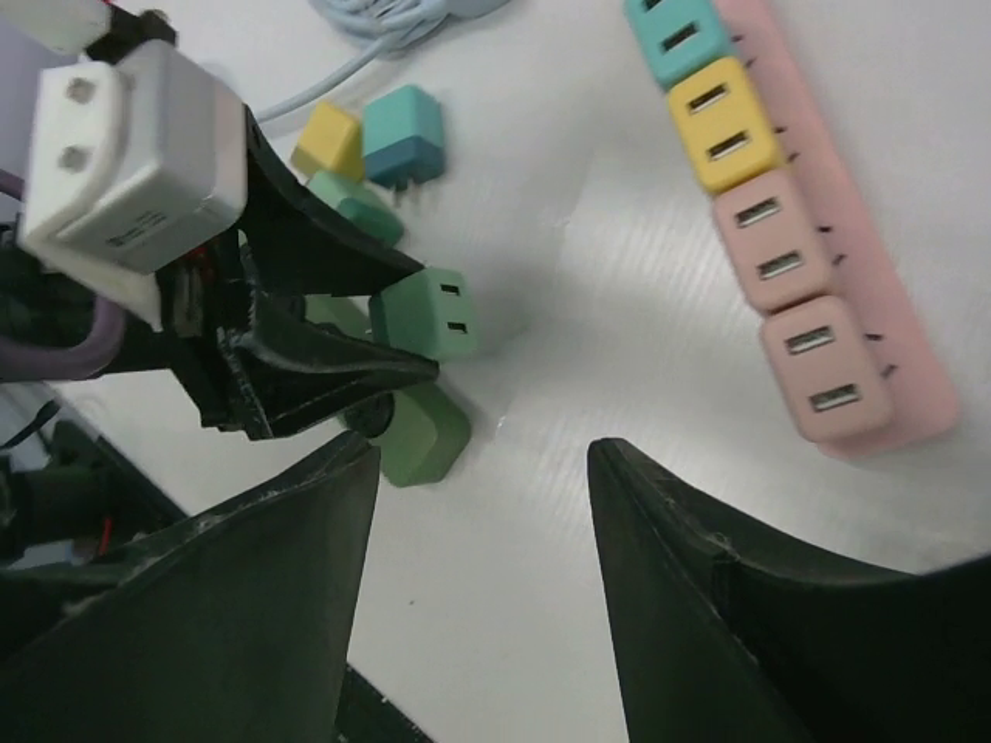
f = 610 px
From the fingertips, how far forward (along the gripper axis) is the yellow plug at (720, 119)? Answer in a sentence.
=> The remaining forward travel before the fingers are even with the yellow plug at (720, 119) is 10.2 centimeters.
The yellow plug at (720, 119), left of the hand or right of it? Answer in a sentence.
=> The side of the gripper that the yellow plug at (720, 119) is on is the right.
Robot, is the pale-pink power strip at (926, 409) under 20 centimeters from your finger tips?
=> yes
